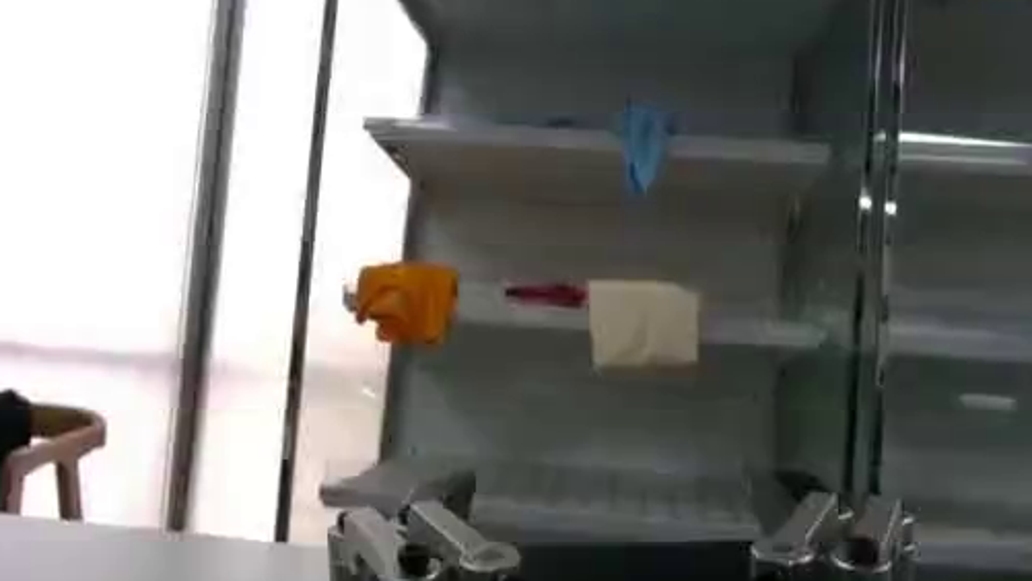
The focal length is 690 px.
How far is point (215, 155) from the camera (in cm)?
193.6
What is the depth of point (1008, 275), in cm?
152.4
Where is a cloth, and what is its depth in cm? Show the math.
Position in the image: (643, 310)
Endpoints: (590, 323), (697, 323)
Size in the image = 697 − 590 = 107 px
Real size ≈ 19.2 cm
Depth = focal length × real size / size in the image = 690 × 19.2 / 107 = 123.8 cm
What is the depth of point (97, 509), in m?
1.95
